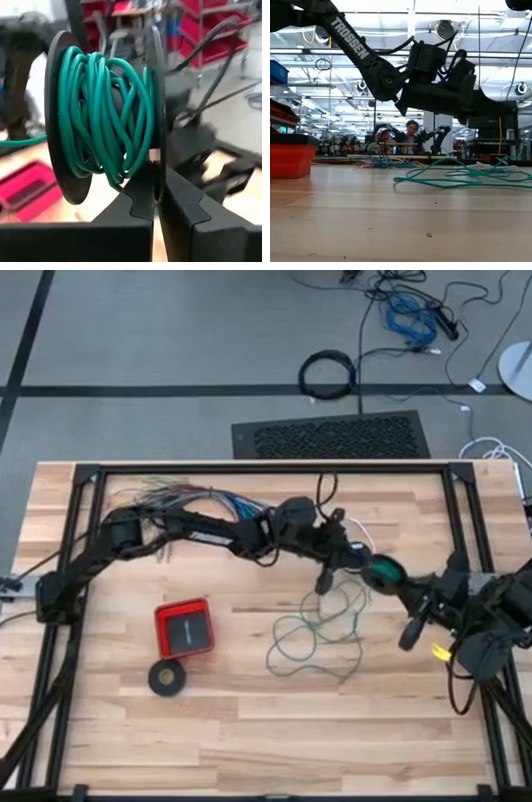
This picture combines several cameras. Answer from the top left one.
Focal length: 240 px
In the eye-in-hand camera, how far vertically is the black spool near (61, 122) from the gripper's approach line? Answer in mm. A rough figure will do. Write numbers in words.
up: twenty-eight millimetres
What's the sideways correction so the jaws line up with the black spool near (61, 122)? Answer in mm. A rough figure will do. Write numbers in words.
left: thirty-eight millimetres
please estimate depth for the black spool near (61, 122)
Answer in mm. A rough figure will do. Write numbers in words.
ninety millimetres
